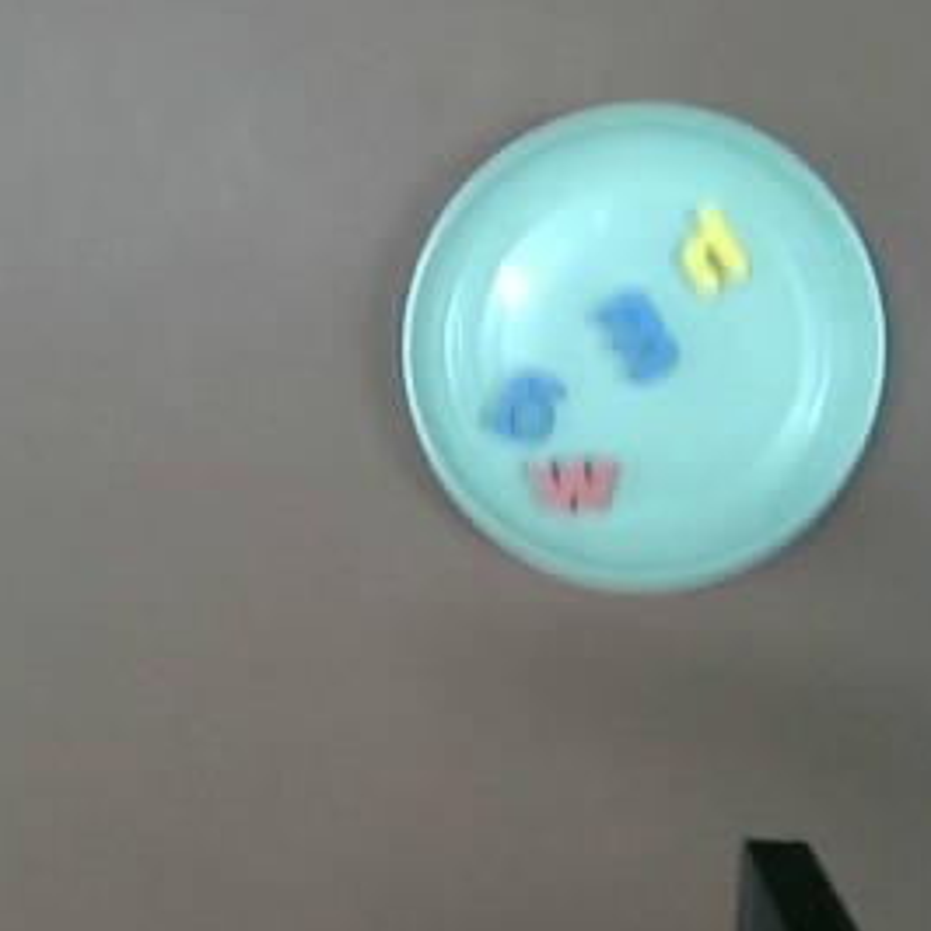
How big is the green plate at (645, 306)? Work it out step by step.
Actual size ≈ 20.3 cm
Opposite edges: (644, 106), (644, 589)
Size in pixels = 589 − 106 = 483 px
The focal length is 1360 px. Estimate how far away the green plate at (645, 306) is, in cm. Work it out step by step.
Depth = focal length × actual size ÷ size in pixels = 1360 × 20.3 ÷ 483 = 57.2 cm
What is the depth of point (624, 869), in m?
0.604
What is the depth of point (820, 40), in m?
0.580
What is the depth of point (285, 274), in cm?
59.8
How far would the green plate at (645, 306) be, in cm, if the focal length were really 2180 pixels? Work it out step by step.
Depth = focal length × actual size ÷ size in pixels = 2180 × 20.3 ÷ 483 = 91.6 cm
